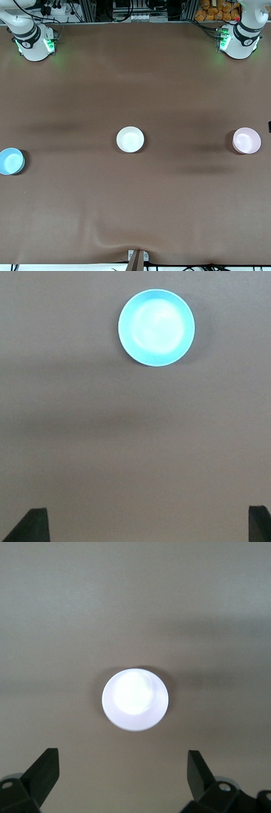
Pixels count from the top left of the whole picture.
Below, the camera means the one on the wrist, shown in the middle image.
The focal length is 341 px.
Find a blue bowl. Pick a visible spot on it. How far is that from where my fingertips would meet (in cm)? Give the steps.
Where the fingertips would meet: at (148, 512), depth ≈ 16.4 cm
Blue bowl: at (156, 327), depth ≈ 56.1 cm
Ahead = object depth - fingertip depth = 56.1 - 16.4 = 39.7 cm
Right of the fingertips ≈ -1.4 cm
Down from the fingertips ≈ -16.1 cm
Total distance = √(ahead² + right² + down²) = √(39.7² + (-1.4)² + (-16.1)²) = 42.9 cm
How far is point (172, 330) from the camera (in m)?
0.56
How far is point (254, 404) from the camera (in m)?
0.60
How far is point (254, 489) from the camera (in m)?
0.63
